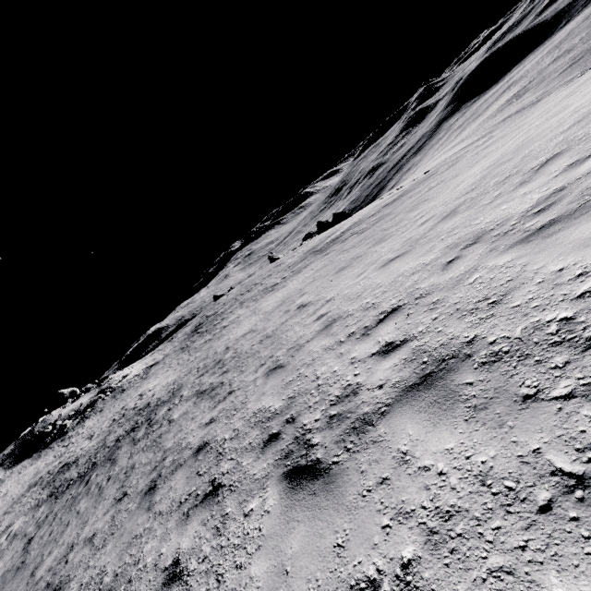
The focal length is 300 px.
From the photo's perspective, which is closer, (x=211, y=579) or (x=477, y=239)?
(x=211, y=579)

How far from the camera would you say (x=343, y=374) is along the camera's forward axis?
4.55 metres

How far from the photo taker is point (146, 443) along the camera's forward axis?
1179 cm

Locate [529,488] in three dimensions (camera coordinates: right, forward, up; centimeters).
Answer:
(130, 164, -107)

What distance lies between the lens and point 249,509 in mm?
3650

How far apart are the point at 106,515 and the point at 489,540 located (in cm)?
1025

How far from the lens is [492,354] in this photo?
2.59m

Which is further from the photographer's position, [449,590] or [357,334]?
[357,334]

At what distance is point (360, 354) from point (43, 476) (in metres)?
36.2

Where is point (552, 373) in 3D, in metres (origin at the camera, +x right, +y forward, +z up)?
(1.77, 2.04, -0.54)

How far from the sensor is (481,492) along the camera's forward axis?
5.94 feet

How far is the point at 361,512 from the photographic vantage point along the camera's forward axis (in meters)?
2.37

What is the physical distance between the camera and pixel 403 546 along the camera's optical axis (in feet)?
6.29

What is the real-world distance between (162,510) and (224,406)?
8.86 feet

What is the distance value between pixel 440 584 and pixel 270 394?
4.80m

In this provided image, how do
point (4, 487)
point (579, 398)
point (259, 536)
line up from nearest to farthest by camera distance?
point (579, 398), point (259, 536), point (4, 487)

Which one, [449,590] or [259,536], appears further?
[259,536]

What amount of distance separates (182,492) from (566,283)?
6660 millimetres

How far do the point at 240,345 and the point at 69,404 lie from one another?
5256 centimetres

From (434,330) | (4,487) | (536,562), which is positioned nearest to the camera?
(536,562)

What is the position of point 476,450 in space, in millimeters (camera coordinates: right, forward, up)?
(1253, 2041, -1068)

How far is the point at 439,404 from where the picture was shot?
262 centimetres

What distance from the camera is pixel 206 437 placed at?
23.3ft
